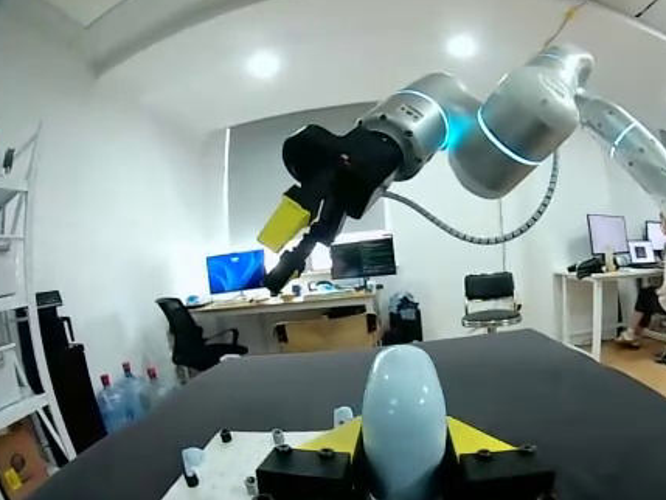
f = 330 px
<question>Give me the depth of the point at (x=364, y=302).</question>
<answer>85.2 in</answer>
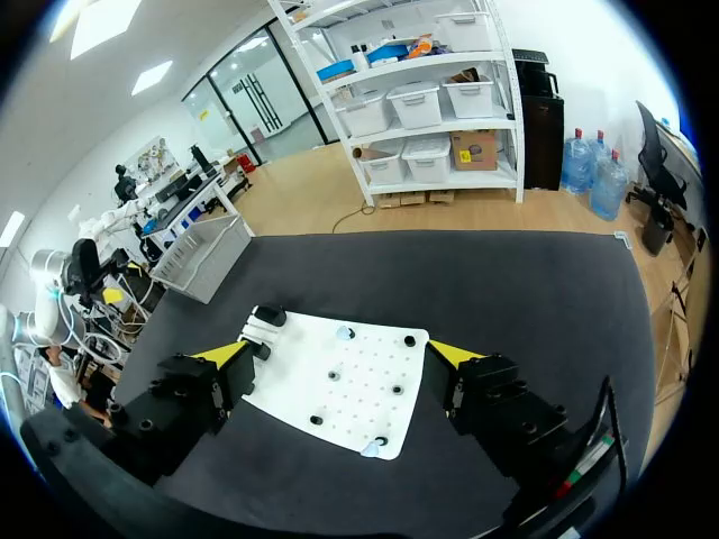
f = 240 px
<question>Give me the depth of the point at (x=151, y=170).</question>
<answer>120.4 in</answer>
